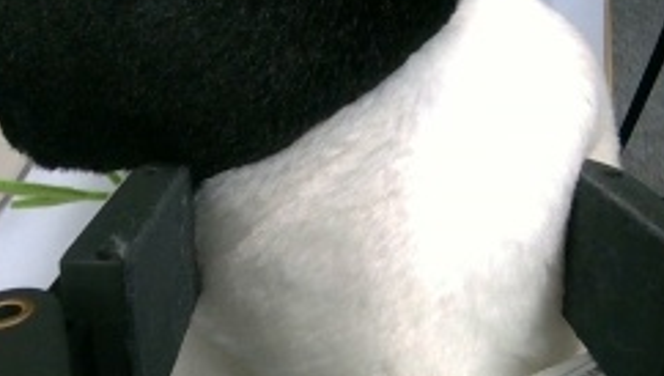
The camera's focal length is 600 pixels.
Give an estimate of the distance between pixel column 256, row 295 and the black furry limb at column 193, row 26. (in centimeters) 4.1 cm
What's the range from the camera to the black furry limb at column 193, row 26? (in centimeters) 8.8 cm
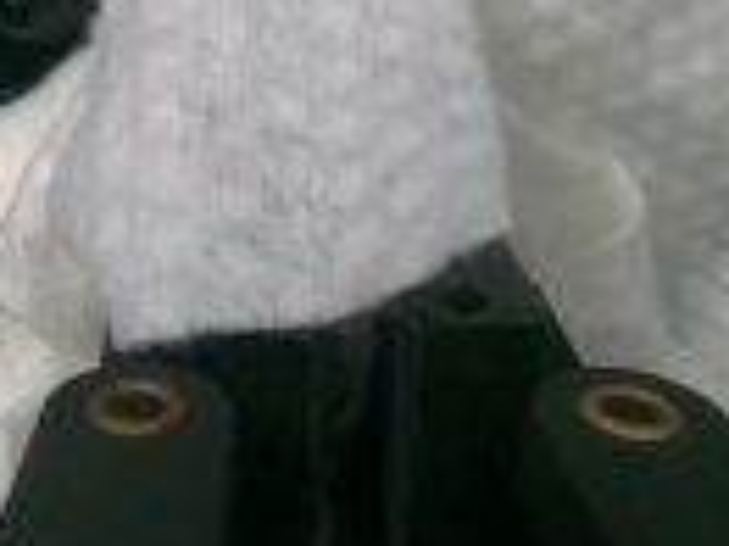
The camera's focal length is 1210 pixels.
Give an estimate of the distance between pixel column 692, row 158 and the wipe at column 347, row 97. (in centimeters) 3.1 cm
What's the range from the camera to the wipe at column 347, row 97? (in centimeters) 8.6 cm
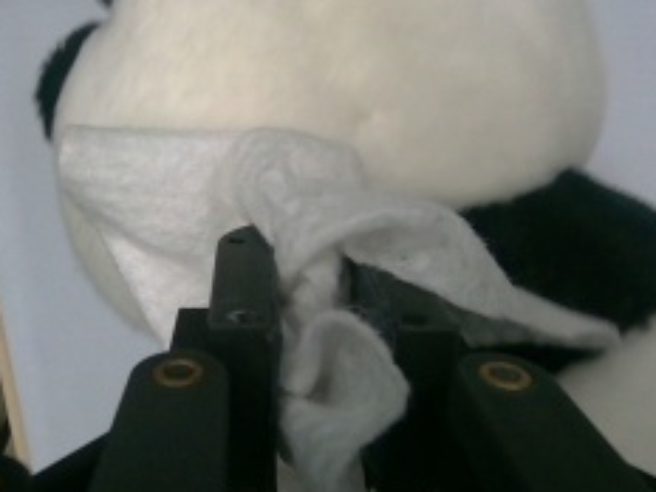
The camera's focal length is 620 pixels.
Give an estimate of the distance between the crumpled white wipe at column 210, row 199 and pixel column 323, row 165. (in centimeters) 2.2 cm
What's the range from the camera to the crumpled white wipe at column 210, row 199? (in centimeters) 11.2 cm
